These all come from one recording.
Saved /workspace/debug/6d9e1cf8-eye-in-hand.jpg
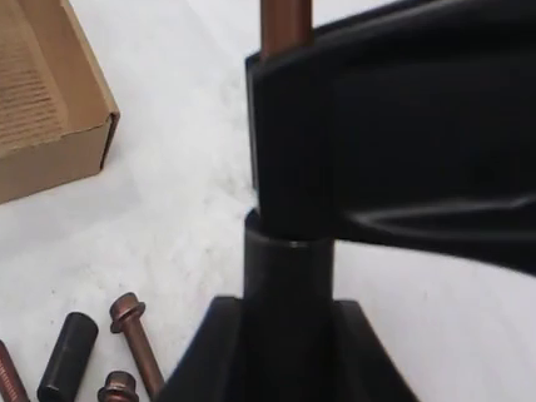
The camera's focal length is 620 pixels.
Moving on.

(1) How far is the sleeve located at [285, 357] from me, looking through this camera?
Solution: I'd say 10.8 centimetres.
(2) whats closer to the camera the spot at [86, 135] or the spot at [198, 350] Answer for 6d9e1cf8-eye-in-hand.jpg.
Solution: Closer: the spot at [198, 350]
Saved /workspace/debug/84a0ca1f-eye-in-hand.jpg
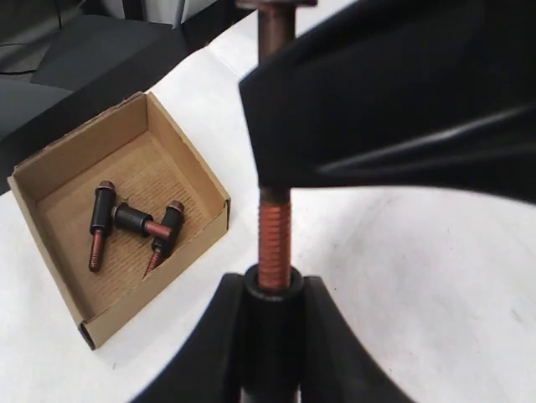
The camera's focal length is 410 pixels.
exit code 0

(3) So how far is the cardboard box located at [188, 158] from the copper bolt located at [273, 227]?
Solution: I get 29.2 centimetres.
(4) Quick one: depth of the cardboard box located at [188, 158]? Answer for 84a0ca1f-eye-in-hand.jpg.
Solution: I'd say 37.9 centimetres.
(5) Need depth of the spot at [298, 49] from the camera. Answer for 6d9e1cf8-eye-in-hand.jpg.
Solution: 9.3 centimetres or so.
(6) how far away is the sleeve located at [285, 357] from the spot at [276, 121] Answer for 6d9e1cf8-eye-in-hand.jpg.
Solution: Roughly 4.1 centimetres.
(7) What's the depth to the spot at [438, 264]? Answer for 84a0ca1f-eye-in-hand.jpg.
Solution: Approximately 36.6 centimetres.
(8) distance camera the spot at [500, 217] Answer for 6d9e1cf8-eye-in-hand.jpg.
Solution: The depth is 9.4 centimetres.
